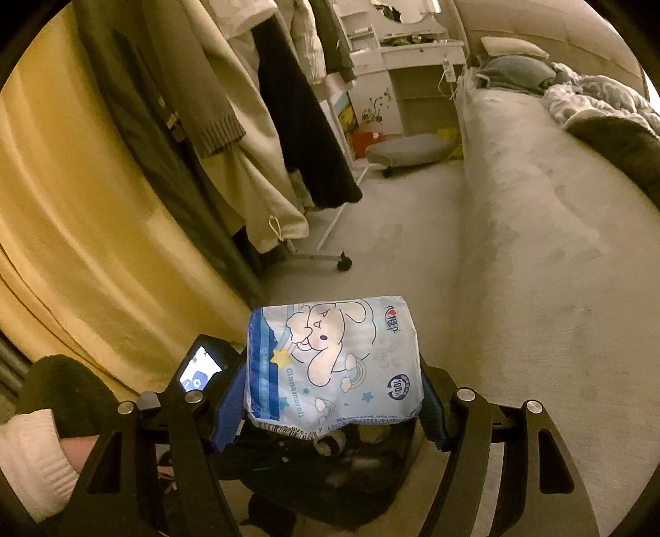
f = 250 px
<question>Determine whether the soft tissue pack at (332, 364) is positioned at a distance of less than 20 centimeters from the camera.</question>
<answer>Yes.</answer>
<question>More than 30 centimeters between the camera and the pale floor at (413, 248)?</question>
<answer>Yes.</answer>
<question>quick q: the dark bin at (330, 467) farther from cam than the spot at (467, 384)?</question>
<answer>Yes.</answer>
<question>What's the distance from my viewpoint to the spot at (309, 142)? I need it in cm.</question>
<answer>About 49.0 centimeters.</answer>
<question>What's the distance from my viewpoint to the spot at (166, 189)? I need it in cm.</question>
<answer>About 48.5 centimeters.</answer>
